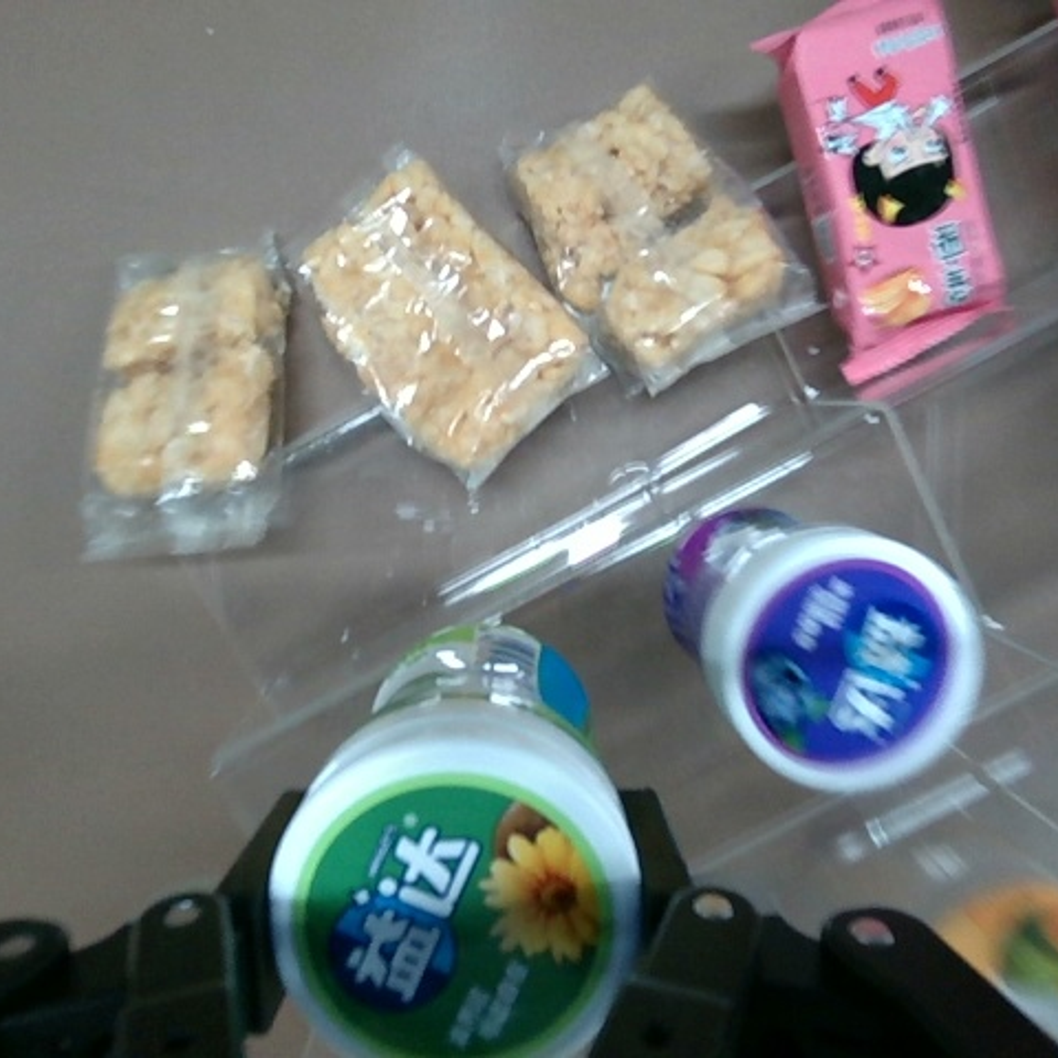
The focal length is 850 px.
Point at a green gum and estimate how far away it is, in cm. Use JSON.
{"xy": [457, 904], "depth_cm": 11.9}
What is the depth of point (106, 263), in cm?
33.3
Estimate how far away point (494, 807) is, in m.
0.118
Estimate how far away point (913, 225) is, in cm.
26.8
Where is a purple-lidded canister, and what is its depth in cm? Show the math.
Pixel: (840, 664)
Endpoints: (722, 709), (946, 574)
Size in the image = √((946 − 722)² + (709 − 574)²) = 262 px
Physical size ≈ 5.4 cm
Distance from the camera = focal length × physical size / size in the image = 850 × 5.4 / 262 = 17.5 cm
